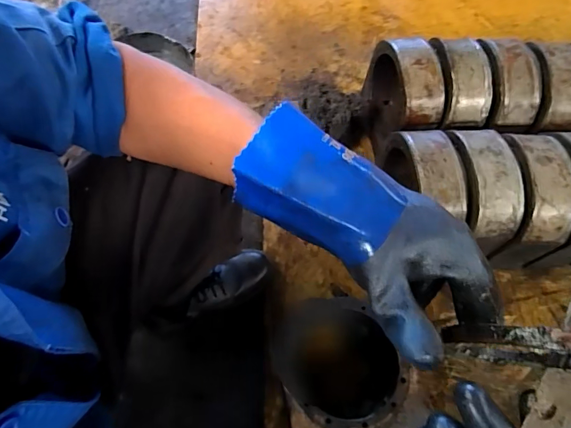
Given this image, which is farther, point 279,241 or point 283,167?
point 279,241

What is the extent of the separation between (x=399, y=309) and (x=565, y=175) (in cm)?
61.3

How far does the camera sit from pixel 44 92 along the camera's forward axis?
0.971 ft

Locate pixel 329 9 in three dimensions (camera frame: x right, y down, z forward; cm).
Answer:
(13.9, -65.2, 126.1)

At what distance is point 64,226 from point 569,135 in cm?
87.2

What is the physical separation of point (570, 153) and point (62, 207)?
82.2 centimetres

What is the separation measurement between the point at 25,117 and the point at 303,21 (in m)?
1.092

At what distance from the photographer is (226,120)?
32.7 centimetres

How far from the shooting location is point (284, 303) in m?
0.828

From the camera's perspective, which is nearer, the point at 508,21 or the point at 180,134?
the point at 180,134

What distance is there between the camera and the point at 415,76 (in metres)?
0.807

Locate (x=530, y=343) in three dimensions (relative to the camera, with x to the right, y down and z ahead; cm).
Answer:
(15.1, 8.0, 26.1)

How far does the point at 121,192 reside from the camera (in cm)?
42.4

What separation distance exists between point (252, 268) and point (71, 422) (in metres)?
0.539

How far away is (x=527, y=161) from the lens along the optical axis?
2.397ft

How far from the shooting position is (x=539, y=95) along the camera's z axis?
0.827 meters

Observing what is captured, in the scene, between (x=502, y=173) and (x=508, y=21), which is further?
(x=508, y=21)

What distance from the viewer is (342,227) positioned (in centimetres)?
28.7

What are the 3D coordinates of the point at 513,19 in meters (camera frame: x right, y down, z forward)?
(0.716, -0.615, 1.270)

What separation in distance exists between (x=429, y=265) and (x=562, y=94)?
0.760 metres

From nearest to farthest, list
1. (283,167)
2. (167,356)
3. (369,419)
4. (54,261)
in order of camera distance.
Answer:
1. (283,167)
2. (54,261)
3. (369,419)
4. (167,356)

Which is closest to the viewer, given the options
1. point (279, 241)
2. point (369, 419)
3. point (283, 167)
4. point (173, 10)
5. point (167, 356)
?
point (283, 167)

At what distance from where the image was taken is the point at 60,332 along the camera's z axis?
0.910ft
